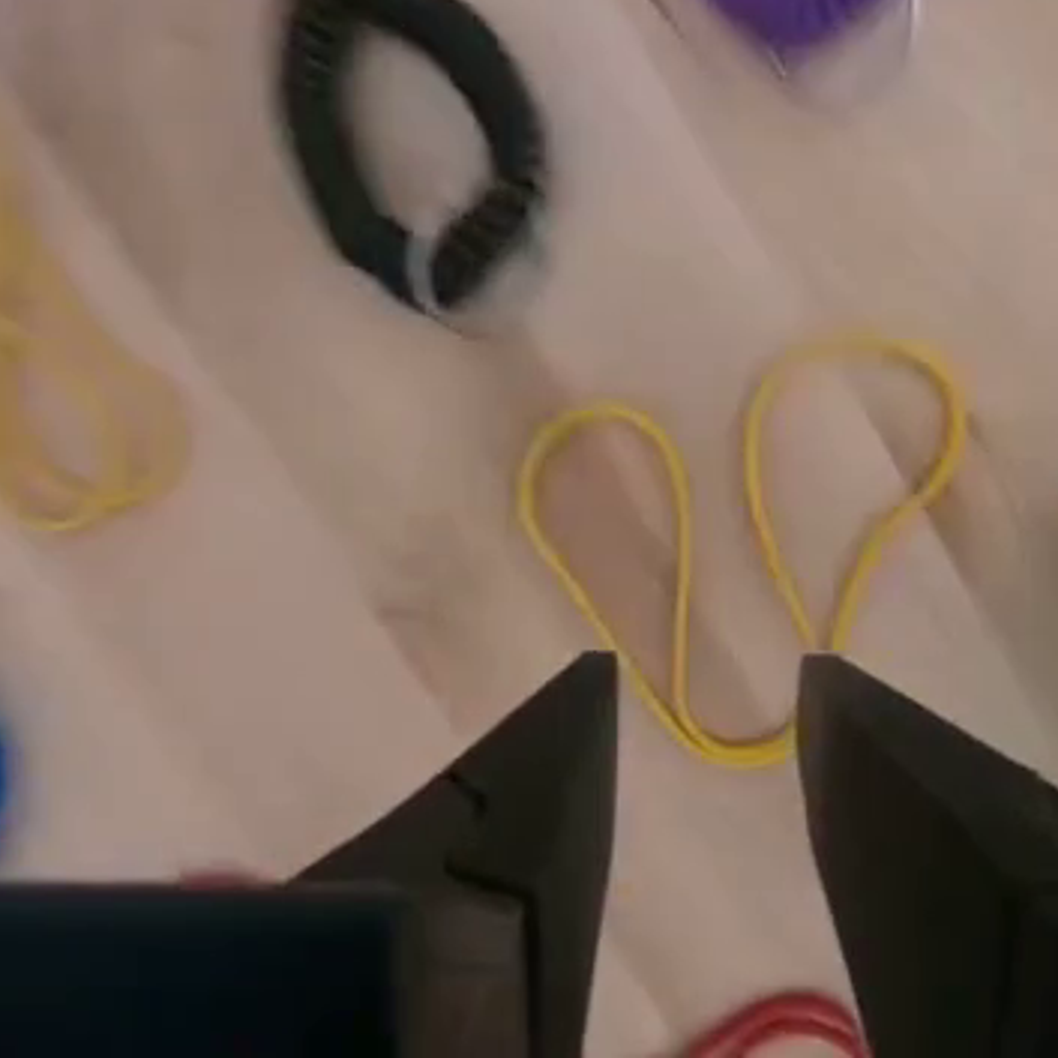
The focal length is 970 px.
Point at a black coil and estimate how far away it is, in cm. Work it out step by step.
Position in the image: (505, 112)
Edges: (292, 143), (543, 143)
Apparent size = 543 - 292 = 251 px
Actual size: about 4.0 cm
Depth = focal length * actual size / apparent size = 970 * 4.0 / 251 = 15.5 cm
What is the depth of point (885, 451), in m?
0.17
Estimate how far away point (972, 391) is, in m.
0.17
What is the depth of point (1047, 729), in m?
0.18
